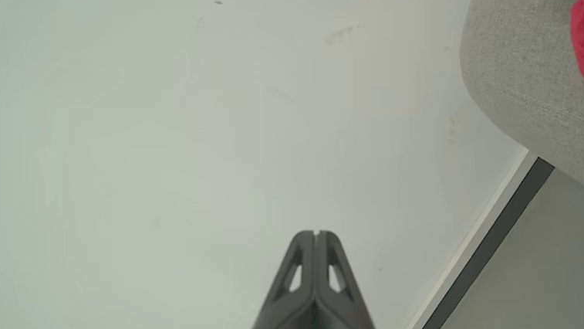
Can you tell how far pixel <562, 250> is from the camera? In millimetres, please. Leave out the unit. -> 535
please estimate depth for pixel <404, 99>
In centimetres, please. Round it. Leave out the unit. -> 56
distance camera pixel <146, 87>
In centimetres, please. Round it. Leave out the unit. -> 56
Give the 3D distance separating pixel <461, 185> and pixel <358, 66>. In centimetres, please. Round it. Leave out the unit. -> 27
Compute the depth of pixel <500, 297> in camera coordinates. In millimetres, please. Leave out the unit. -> 630
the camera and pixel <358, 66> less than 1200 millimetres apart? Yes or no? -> yes
